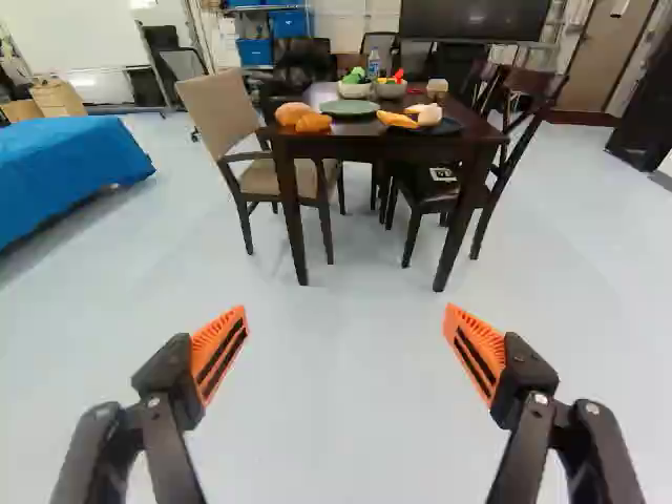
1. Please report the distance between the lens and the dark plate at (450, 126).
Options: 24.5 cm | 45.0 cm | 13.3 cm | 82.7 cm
82.7 cm
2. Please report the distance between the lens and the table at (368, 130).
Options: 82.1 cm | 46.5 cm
82.1 cm
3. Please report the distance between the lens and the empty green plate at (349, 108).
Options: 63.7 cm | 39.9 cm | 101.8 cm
101.8 cm
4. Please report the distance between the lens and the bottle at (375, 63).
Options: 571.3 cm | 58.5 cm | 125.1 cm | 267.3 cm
125.1 cm
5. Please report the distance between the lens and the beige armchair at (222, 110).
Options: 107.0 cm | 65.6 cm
107.0 cm
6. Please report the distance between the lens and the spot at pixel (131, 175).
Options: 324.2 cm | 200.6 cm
200.6 cm
